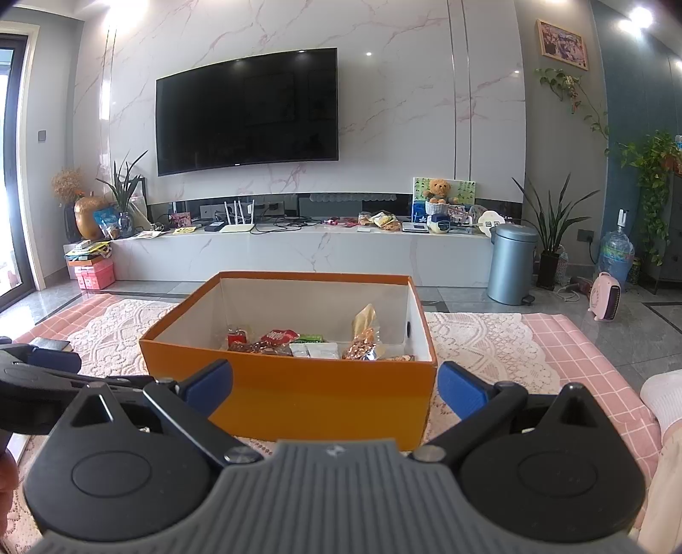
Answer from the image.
1. What depth does the camera see the surface at 492,302 at? No need to be exact.
5ft
2. From this vantage point, how far off is the surface at 456,181? No need to be exact.
6ft
3. Who is nearer to the camera, the surface at 341,306 or the surface at 171,347?
The surface at 171,347
